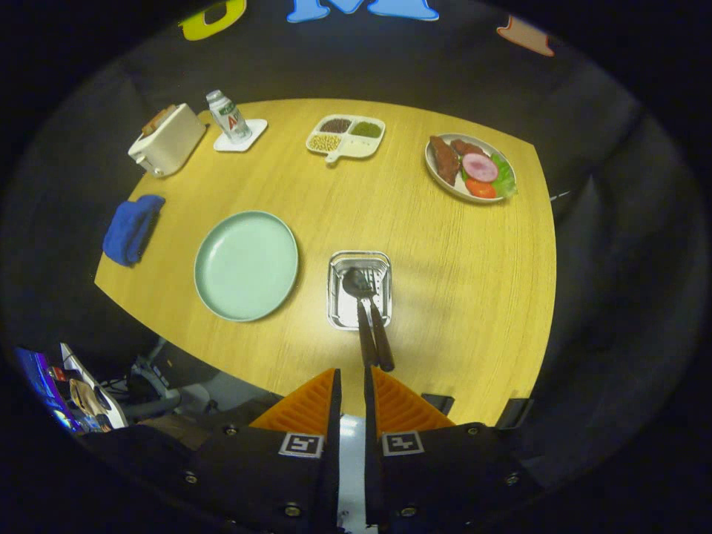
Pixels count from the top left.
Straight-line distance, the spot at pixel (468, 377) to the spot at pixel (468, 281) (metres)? I'd say 0.186 m.
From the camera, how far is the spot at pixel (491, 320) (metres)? The depth is 0.359 m.
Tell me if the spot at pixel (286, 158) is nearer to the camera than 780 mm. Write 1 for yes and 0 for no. 1
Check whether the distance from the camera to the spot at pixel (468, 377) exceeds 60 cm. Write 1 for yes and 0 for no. 0
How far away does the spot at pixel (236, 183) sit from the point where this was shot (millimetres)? The depth is 464 mm.
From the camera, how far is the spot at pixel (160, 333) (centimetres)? Estimated at 37.1 cm.
